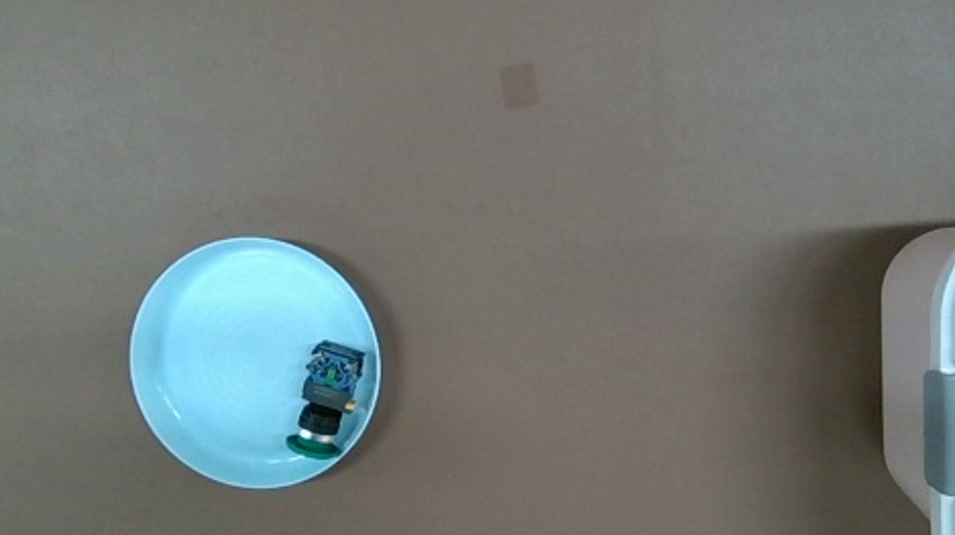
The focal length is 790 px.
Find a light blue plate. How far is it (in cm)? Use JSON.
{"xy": [231, 320], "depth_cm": 58.0}
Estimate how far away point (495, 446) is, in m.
0.578
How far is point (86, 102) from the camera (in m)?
0.574
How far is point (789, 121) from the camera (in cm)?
54.1
